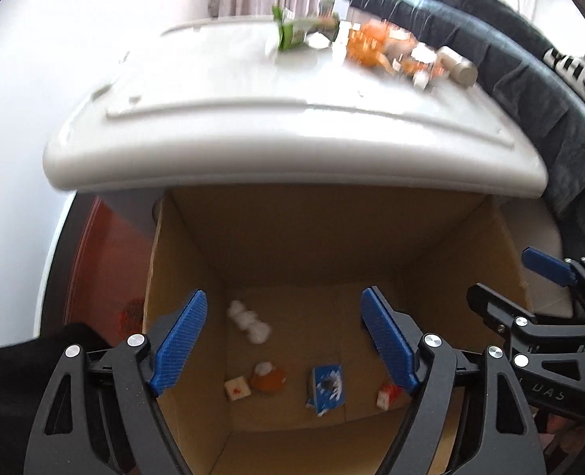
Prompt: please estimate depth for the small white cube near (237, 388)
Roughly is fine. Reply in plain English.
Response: The distance between the lens and the small white cube near (237, 388) is 0.33 m.

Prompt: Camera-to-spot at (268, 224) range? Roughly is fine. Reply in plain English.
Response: The camera depth at the spot at (268, 224) is 0.24 m.

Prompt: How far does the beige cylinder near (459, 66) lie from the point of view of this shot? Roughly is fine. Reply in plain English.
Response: The beige cylinder near (459, 66) sits 0.25 m from the camera.

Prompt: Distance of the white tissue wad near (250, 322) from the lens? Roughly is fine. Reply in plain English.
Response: The camera sees the white tissue wad near (250, 322) at a depth of 0.39 m.

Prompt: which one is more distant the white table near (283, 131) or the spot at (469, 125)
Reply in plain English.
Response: Comparing the white table near (283, 131) with the spot at (469, 125), the object at greater depth is the spot at (469, 125).

